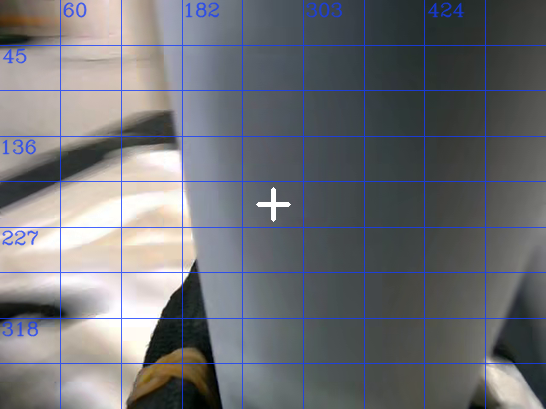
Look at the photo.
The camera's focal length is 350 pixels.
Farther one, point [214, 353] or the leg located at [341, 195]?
point [214, 353]

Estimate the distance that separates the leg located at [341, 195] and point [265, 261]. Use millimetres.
16 mm

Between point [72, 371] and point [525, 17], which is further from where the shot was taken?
point [72, 371]

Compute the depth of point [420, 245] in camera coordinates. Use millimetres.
49 mm

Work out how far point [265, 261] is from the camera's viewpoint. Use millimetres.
54 mm

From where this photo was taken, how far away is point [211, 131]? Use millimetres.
48 mm

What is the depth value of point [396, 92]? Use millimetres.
41 mm

